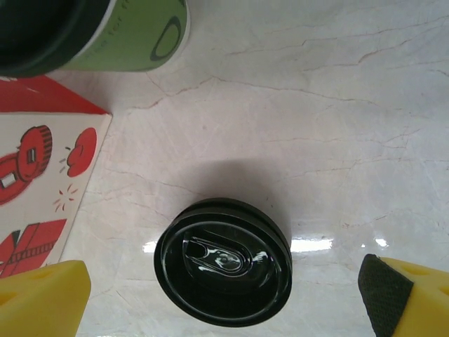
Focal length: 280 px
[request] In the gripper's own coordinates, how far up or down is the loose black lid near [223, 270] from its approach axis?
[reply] Down 3.0 in
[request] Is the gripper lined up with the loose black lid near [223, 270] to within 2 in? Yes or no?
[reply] No
